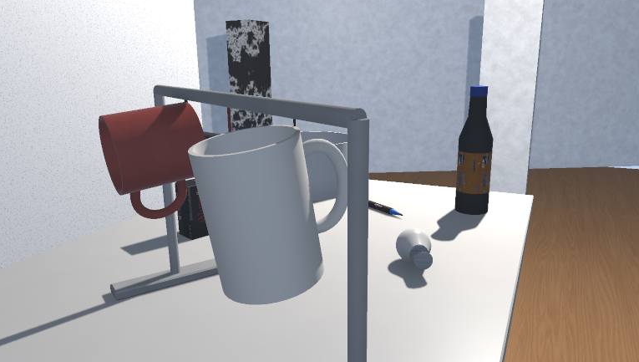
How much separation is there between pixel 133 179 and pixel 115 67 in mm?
722

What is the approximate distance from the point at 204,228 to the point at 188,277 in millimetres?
172

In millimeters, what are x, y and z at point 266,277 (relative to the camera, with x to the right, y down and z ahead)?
(-34, 62, 310)

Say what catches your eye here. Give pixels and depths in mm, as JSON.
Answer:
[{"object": "bottle", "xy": [474, 157], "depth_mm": 874}, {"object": "marker", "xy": [383, 208], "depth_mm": 914}, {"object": "mug", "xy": [150, 151], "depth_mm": 461}]

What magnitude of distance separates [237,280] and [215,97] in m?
0.183

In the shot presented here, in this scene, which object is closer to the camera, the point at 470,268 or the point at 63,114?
the point at 470,268

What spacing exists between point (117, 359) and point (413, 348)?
0.295 m

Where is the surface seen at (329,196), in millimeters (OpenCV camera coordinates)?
(21, 33, 1009)

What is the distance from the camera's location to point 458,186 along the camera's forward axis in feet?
2.975

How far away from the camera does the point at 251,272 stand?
309 mm

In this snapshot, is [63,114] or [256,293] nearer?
[256,293]

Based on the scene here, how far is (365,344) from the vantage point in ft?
1.005

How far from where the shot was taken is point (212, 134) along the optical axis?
101.8 cm

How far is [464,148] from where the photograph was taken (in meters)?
0.882

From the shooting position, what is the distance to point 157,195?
123.2 centimetres

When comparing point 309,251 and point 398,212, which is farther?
point 398,212

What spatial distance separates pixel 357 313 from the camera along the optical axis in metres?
0.298

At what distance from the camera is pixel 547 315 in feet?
6.782
